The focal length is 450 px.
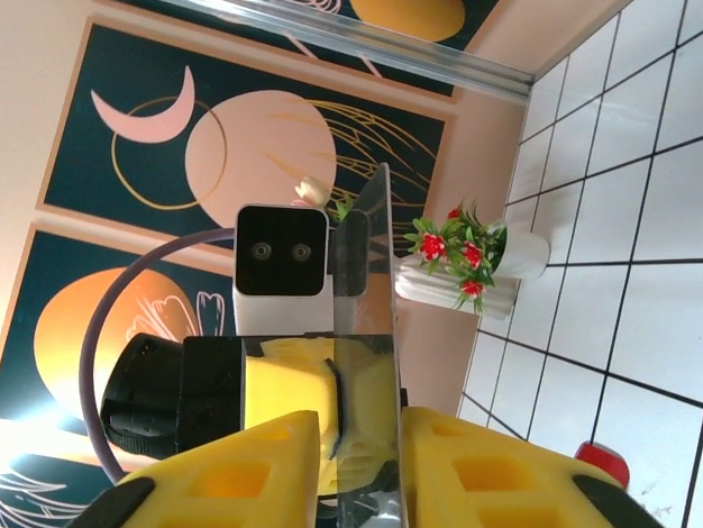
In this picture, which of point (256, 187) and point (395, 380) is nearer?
point (395, 380)

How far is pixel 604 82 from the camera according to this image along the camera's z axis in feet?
1.65

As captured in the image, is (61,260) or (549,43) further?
(61,260)

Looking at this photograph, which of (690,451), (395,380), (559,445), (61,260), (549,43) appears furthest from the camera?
(61,260)

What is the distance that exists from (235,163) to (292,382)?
0.67 metres

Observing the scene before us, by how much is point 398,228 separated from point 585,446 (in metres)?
0.45

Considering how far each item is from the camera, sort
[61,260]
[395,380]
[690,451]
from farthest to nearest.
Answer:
[61,260]
[690,451]
[395,380]

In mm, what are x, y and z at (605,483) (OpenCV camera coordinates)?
(35, 30, 60)

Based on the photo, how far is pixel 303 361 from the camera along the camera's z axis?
139mm

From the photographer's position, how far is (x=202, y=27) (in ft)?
2.41

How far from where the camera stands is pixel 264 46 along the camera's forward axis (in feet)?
2.45

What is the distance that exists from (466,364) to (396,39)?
543 millimetres

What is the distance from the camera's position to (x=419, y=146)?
76.8cm

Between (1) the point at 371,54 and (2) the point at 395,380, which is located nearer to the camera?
(2) the point at 395,380

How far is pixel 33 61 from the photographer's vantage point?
710mm

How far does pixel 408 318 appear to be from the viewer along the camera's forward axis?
0.76m

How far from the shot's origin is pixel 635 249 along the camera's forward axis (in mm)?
392

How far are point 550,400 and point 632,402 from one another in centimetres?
11.3

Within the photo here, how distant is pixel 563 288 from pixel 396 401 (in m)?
0.47

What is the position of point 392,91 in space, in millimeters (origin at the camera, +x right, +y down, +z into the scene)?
(71, -297, 765)

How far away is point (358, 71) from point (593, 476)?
786 millimetres

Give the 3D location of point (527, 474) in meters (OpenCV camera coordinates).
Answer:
(0.026, 0.031, 0.064)

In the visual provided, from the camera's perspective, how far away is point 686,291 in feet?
1.07
